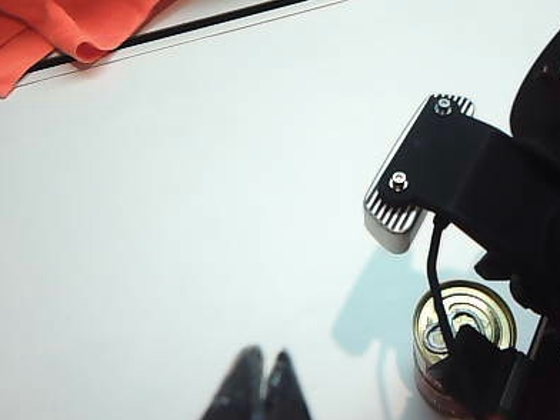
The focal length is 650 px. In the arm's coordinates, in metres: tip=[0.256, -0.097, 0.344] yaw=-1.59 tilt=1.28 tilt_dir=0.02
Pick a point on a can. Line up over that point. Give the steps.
Can: pixel (475, 306)
Where the gripper would land: below the picture
Error right in the picture: about 0.059 m
Error up in the picture: about 0.136 m
Picture right, in the arm's axes = (cos(yaw), sin(yaw)) = (cos(-1.59), sin(-1.59)) = (-0.019, -1.000)
Picture up, in the arm's axes = (-sin(yaw), cos(yaw)) = (1.000, -0.019)
Move = error right * picture right + error up * picture up = 0.059 * (-0.019, -1.000) + 0.136 * (1.000, -0.019) = (0.135, -0.062) m
Goal = tip + move = (0.256, -0.097) + (0.135, -0.062) = (0.391, -0.159) m
Length of the move = sqrt(0.135^2 + (-0.062)^2) = 0.149 m
Lined up before moving (within 0.02 m)? 0.149 >= 0.02, so no
